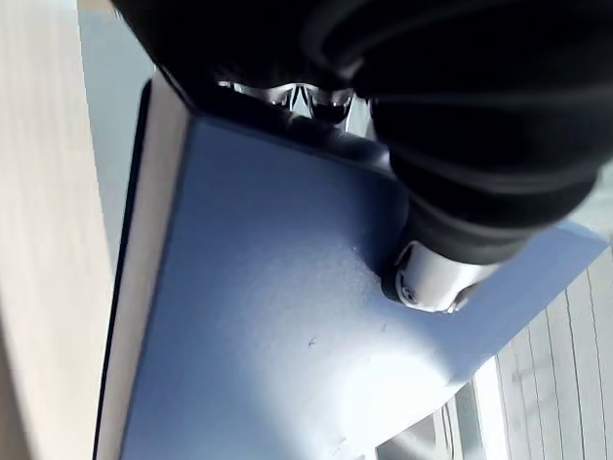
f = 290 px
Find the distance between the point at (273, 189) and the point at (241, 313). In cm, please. 4.4 centimetres
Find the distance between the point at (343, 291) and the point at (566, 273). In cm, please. 19.1 centimetres
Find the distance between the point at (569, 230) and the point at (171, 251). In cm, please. 21.2 centimetres
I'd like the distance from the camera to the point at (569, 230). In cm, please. 16.9 centimetres
